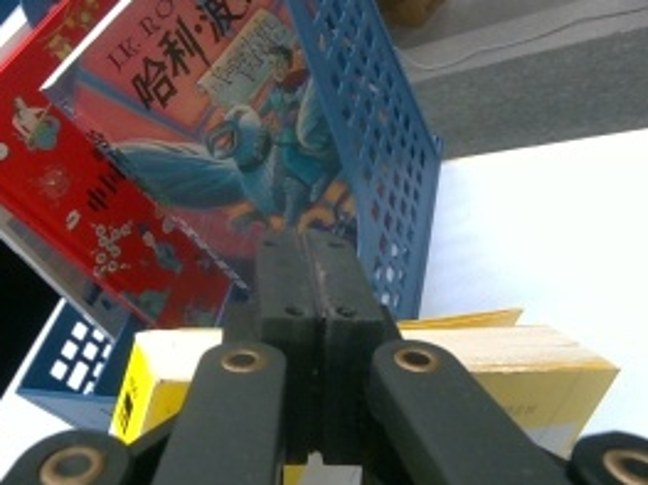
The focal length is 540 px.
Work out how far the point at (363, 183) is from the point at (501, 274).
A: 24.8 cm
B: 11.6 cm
B
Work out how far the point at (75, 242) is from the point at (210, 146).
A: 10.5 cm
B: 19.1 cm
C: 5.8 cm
A
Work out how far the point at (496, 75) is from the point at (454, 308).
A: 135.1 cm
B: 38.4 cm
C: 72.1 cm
A
